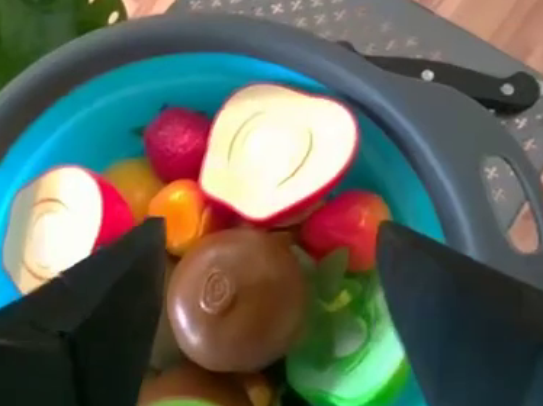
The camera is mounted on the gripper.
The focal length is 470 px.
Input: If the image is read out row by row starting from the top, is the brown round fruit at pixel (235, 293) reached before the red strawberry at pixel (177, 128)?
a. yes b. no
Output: b. no
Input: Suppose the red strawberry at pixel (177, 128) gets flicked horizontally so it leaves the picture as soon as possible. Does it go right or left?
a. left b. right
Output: a. left
